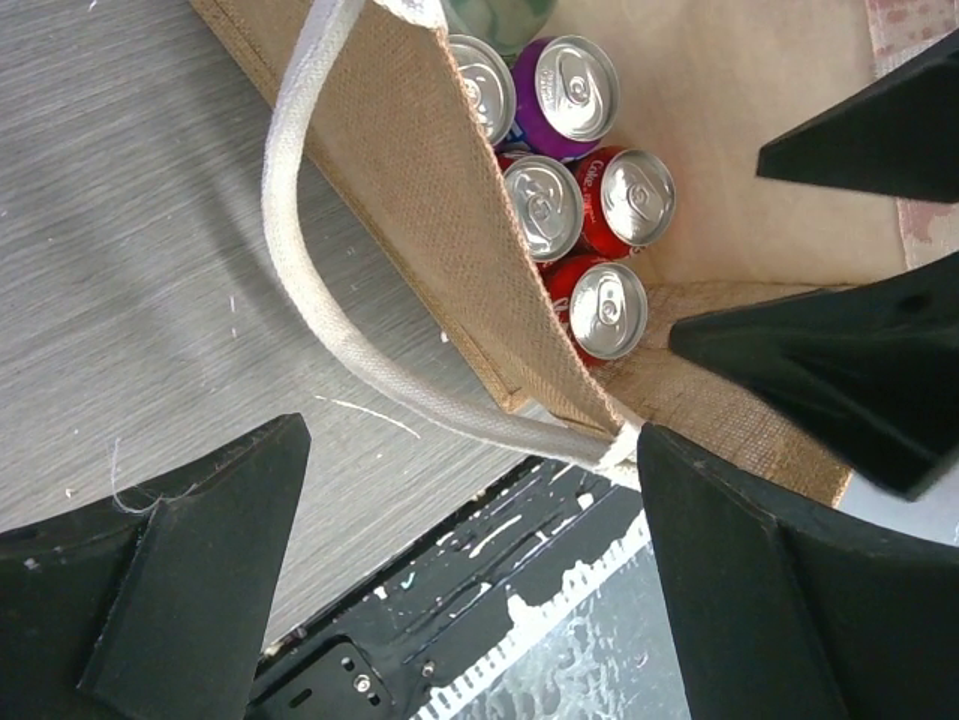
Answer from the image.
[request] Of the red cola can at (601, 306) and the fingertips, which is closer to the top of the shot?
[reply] The red cola can at (601, 306) is closer to the top edge than the fingertips.
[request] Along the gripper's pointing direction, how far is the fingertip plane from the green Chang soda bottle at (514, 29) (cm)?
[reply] 22.8 cm or so.
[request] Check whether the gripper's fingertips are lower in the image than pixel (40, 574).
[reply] No.
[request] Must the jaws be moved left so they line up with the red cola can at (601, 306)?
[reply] no
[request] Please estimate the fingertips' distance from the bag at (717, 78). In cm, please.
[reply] Around 25.9 cm to the bag at (717, 78).
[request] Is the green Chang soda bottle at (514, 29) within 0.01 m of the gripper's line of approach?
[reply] no
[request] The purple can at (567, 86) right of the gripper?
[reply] yes
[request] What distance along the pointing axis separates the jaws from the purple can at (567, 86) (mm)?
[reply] That'd be 219 mm.
